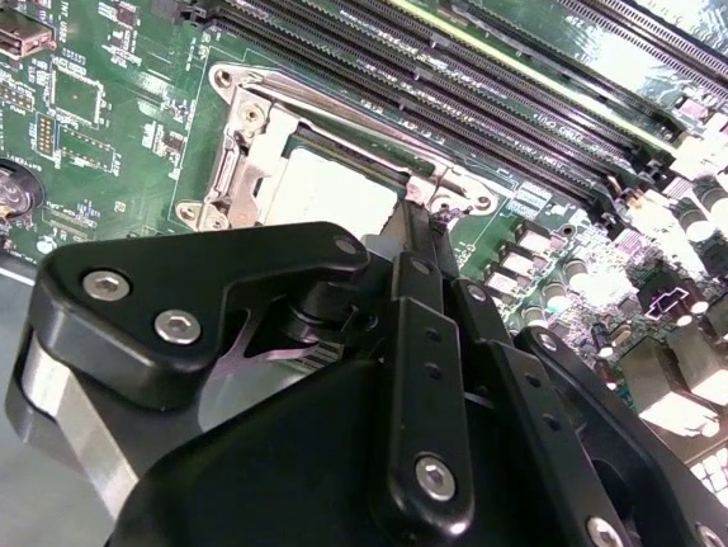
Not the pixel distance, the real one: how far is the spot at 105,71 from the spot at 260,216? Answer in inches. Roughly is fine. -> 3 inches
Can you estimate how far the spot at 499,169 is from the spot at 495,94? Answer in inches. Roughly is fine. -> 1 inch
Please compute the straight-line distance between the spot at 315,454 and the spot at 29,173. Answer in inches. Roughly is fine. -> 7 inches
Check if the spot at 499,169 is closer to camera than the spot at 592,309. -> yes
